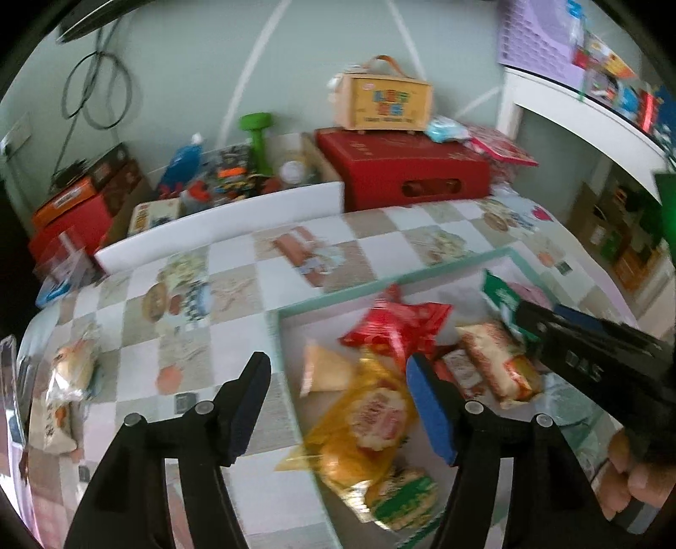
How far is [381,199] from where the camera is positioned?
43.0 centimetres

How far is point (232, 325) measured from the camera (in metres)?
0.24

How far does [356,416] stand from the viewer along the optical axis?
0.451 feet

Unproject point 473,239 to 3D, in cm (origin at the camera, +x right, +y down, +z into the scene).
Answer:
(19.2, -7.2, 32.4)

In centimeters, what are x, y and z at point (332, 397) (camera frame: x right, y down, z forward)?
(-0.3, 8.4, 19.2)

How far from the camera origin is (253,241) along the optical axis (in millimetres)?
313

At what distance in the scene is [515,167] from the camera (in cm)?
53.7

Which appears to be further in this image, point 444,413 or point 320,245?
point 320,245

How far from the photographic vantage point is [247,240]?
314 mm

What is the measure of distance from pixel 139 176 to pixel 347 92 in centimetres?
52.3

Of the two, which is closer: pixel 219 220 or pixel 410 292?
pixel 410 292

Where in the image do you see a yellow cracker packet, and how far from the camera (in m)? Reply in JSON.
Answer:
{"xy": [363, 427], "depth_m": 0.134}

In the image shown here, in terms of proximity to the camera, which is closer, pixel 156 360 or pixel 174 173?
pixel 156 360

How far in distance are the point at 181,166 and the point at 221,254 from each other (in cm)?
32.2

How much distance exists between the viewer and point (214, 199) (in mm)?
422

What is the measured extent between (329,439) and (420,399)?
0.06 m

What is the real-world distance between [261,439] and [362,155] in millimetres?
438

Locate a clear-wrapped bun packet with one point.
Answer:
(70, 372)

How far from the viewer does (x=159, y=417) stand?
17.5 cm
